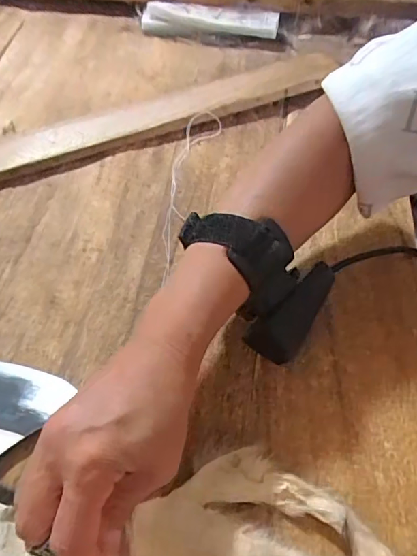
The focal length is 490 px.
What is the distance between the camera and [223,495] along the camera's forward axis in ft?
0.88

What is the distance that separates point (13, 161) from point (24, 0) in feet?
0.94

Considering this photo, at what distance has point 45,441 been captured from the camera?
0.23 m

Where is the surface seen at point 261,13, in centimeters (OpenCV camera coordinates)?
(5.8, -29.0, 53.9)

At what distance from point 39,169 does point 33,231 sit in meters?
0.07

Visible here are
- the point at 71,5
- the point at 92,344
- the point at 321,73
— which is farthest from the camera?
the point at 71,5

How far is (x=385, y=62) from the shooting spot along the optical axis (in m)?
0.27

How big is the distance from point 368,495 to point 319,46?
47.3cm

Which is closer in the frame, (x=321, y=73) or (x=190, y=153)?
(x=190, y=153)

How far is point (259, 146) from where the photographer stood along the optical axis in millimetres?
453

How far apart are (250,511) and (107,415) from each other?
0.10 meters

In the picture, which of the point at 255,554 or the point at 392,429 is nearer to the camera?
the point at 255,554

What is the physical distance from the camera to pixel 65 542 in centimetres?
21.3

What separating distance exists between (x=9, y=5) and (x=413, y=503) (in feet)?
2.14

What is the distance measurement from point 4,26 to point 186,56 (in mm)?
218

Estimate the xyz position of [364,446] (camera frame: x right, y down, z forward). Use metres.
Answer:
(0.093, 0.102, 0.293)

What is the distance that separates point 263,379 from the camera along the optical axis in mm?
321

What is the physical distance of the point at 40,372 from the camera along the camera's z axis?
1.014 ft

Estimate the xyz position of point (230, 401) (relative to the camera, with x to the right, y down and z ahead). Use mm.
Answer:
(14, 80, 311)

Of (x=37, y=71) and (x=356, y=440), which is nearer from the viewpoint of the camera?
(x=356, y=440)

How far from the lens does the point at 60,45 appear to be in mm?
539

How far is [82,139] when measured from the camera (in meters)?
0.43

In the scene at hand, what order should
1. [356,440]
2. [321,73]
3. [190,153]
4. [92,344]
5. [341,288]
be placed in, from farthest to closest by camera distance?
[321,73]
[190,153]
[341,288]
[92,344]
[356,440]
